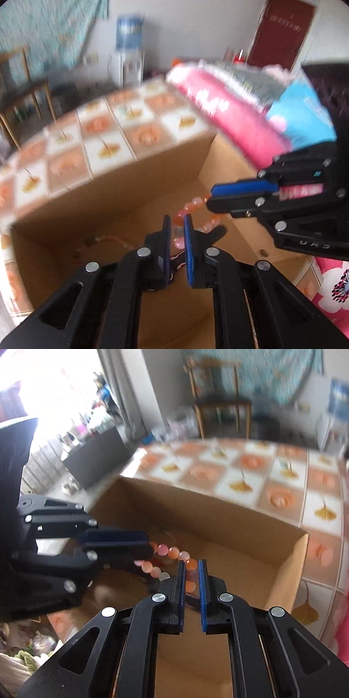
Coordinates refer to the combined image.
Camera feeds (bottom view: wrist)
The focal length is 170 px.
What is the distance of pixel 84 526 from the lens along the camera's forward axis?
13.7cm

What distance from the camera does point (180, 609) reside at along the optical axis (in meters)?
0.076

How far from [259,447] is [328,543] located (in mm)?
310

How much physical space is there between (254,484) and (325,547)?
19.2cm

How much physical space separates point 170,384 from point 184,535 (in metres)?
1.581

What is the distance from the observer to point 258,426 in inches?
36.61

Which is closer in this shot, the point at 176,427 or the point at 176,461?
the point at 176,461

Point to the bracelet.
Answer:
(171, 554)

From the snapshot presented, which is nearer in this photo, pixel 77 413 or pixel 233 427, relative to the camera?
pixel 233 427

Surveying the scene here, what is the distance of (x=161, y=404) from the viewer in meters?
1.212

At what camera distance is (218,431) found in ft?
4.247

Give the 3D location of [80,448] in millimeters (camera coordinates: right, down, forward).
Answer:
(-776, -598, 1084)

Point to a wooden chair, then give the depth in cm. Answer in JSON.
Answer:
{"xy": [216, 402], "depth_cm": 81.8}

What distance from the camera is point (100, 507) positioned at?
27.3cm

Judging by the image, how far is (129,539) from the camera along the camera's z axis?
14.1cm

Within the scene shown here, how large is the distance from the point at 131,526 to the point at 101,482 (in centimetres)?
124.6

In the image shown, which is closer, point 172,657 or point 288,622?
point 288,622

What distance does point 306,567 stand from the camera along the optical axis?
179mm

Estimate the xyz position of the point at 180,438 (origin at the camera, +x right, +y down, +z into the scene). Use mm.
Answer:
(34, -712, 1253)
